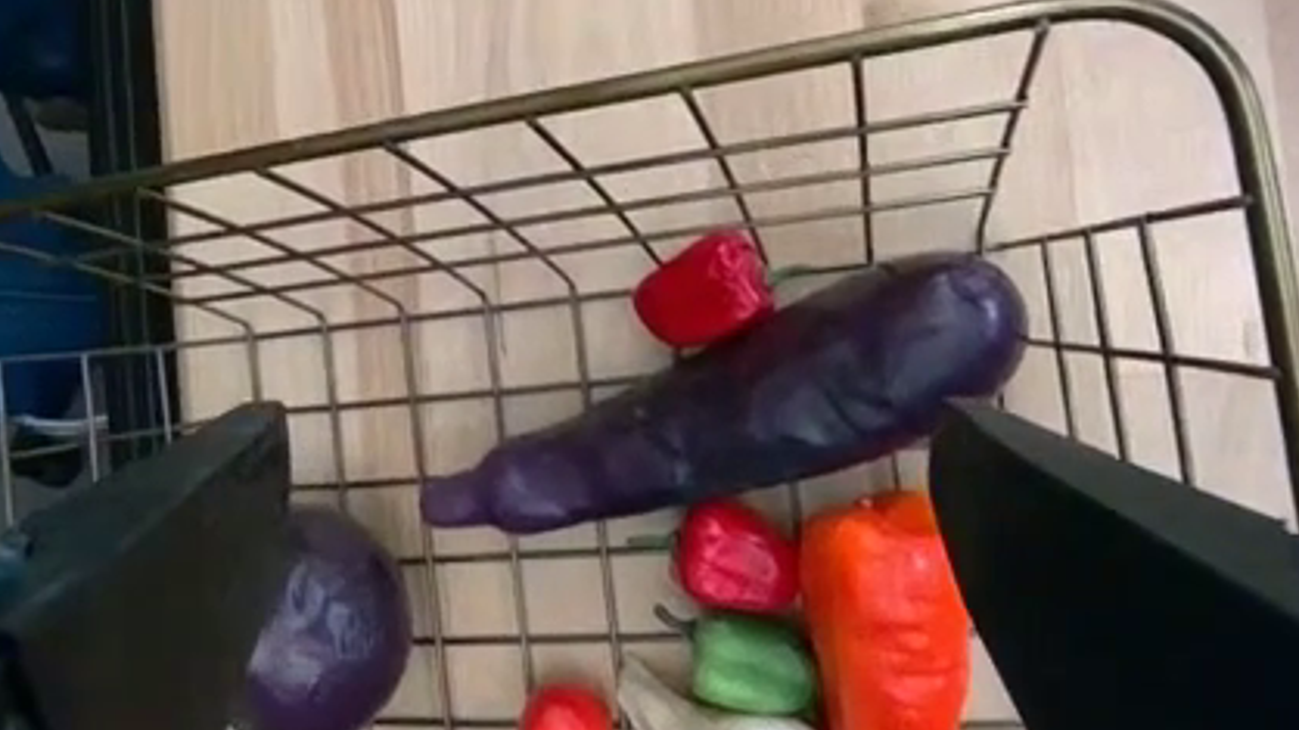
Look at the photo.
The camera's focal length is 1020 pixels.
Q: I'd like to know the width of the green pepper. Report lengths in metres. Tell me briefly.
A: About 0.032 meters.
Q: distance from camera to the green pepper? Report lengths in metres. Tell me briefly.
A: It's about 0.276 meters away.
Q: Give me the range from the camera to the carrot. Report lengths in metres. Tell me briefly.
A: 0.254 meters or so.
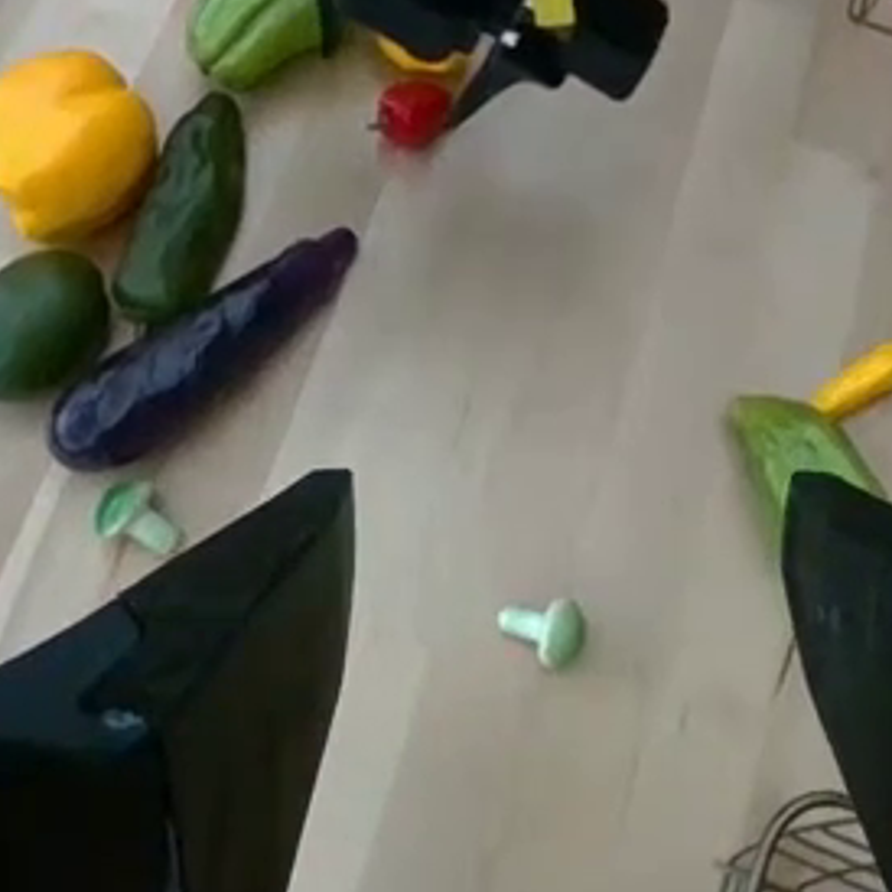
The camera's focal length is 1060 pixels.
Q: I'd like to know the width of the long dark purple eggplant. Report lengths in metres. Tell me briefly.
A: About 0.035 meters.
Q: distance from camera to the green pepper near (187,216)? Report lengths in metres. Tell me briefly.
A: It's about 0.482 meters away.
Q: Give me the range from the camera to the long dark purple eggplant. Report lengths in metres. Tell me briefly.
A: 0.446 meters or so.
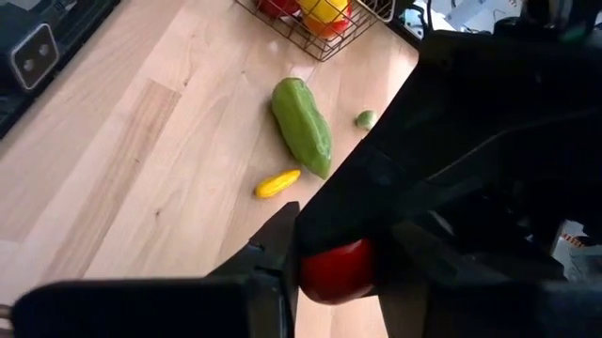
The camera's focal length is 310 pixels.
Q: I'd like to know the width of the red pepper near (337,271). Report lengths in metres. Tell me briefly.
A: About 0.022 meters.
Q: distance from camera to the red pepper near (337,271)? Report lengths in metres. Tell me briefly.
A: It's about 0.085 meters away.
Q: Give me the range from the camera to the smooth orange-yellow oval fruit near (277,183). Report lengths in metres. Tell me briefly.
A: 0.338 meters or so.
